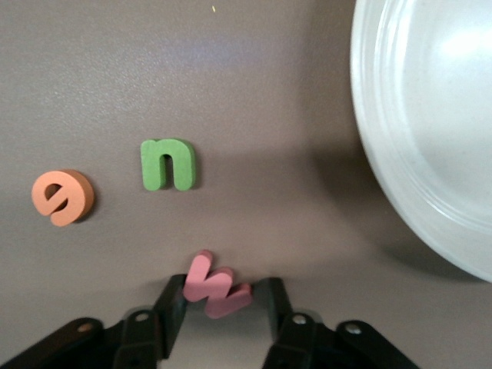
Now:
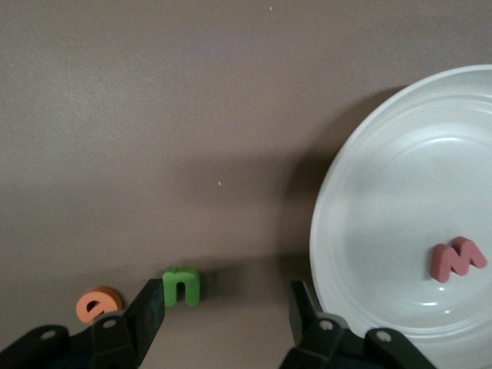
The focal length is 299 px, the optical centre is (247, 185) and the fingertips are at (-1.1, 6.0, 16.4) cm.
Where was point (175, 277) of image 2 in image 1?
[158, 148]
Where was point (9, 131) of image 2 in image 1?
out of view
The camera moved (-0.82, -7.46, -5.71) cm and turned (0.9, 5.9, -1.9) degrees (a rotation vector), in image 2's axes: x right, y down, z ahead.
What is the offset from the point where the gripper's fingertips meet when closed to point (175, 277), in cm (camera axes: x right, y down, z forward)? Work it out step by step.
Same point in image 1: (158, 148)
Lens distortion: small
With the camera's turn undone = (158, 148) rotated by (-0.9, -5.9, 1.9) degrees = (125, 148)
Shift in y = 148 - 277 = -129 px
Pixels from centre = 148 - 185 = -37 px
Depth = (focal length * move down - pixels from centre * move ahead) / shift = (299 * (-7.46) - (-37) * (-5.71)) / (-129) = (-2230.54 - 211.27) / (-129) = -2441.81 / (-129) = 18.9 cm
Right of the camera = (x - centre x) * depth / focal length = (175 - 247) * 18.9 / 299 = -4.6 cm
Down from the camera = (y - centre y) * depth / focal length = (277 - 185) * 18.9 / 299 = 5.8 cm
From the fingertips = (right, down, depth) - fingertips = (-4.6, 5.8, 18.9) - (-1.1, 6.0, 16.4) = (-3.5, -0.2, 2.5) cm
Between the fingers? no
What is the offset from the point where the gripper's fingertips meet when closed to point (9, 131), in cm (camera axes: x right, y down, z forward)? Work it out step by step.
Same point in image 1: out of view, so can't triangulate
Depth by eye ~ 17.3 cm
Right of the camera ~ -14.0 cm
Down from the camera ~ -3.2 cm
From the fingertips = (right, down, depth) - fingertips = (-14.0, -3.2, 17.3) - (-1.1, 6.0, 16.4) = (-12.9, -9.2, 0.9) cm
Between the fingers? no
